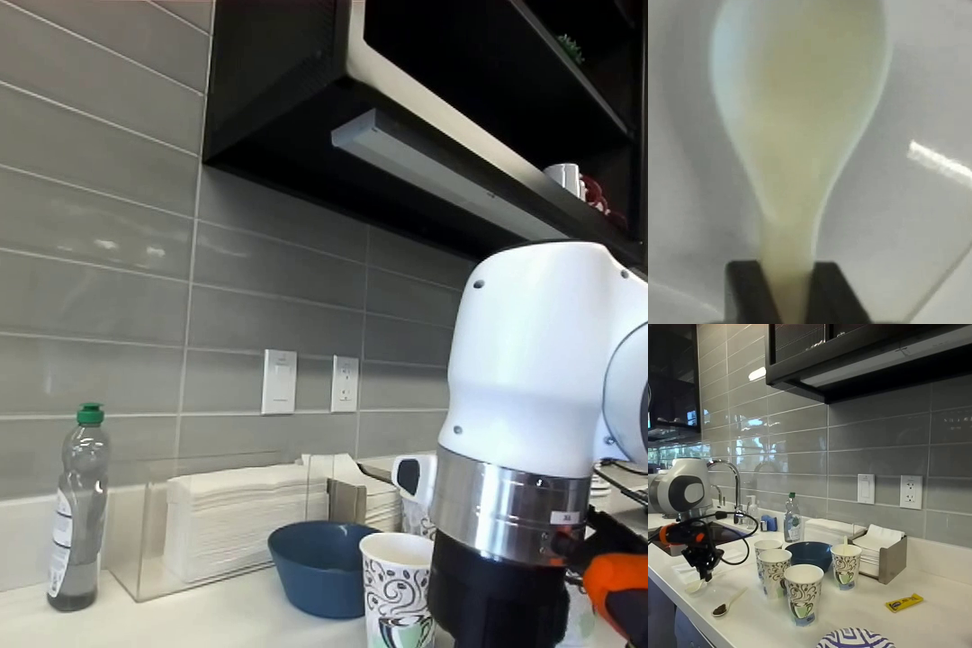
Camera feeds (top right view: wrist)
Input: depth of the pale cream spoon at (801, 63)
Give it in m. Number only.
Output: 0.164
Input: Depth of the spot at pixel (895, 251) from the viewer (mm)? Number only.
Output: 190
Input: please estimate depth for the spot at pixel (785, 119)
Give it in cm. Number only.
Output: 16.9
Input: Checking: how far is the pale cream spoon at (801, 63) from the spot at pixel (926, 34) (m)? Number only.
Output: 0.028
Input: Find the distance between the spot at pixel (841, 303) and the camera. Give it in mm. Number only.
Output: 147
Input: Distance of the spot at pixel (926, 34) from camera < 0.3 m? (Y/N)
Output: Y
